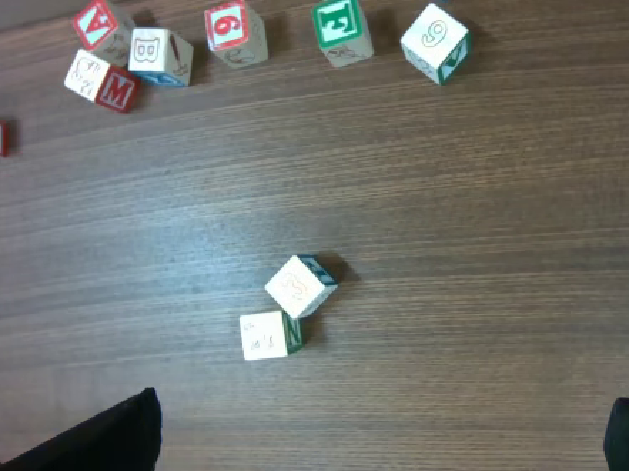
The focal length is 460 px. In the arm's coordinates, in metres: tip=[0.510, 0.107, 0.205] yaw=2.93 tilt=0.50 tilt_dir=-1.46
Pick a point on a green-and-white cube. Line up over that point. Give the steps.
Green-and-white cube: at (338, 17)
Where the gripper would land: (441, 317)
Gap right in the image ≈ -0.061 m
Gap up in the image ≈ 0.190 m
Image right, in the arm's axes = (cos(yaw), sin(yaw)) = (cos(2.93), sin(2.93)) = (-0.978, 0.210)
Image up, in the arm's axes = (-sin(yaw), cos(yaw)) = (-0.210, -0.978)
Move = gap right · image right + gap up · image up = -0.061 · (-0.978, 0.210) + 0.190 · (-0.210, -0.978) = (0.020, -0.199) m
Goal = tip + move = (0.510, 0.107) + (0.020, -0.199) = (0.530, -0.092) m
Distance to move = √(0.020² + (-0.199)²) = 0.200 m
Lined up before the move (within 0.02 m)? 0.200 ≥ 0.02, so no
